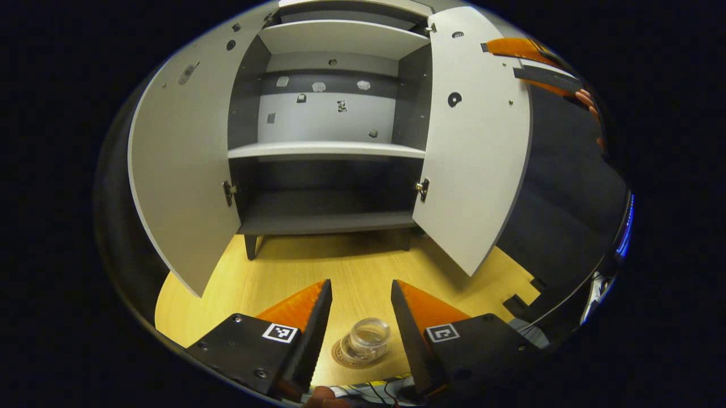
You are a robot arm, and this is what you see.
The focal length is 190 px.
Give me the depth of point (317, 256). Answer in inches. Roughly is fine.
17 in.
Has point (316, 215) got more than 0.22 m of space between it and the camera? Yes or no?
Yes.
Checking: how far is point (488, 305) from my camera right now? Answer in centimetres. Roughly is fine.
28 cm.
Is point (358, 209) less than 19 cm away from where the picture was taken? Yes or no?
No.
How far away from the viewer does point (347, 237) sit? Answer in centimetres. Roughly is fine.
52 cm.
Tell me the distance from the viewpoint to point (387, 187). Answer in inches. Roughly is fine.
23 in.
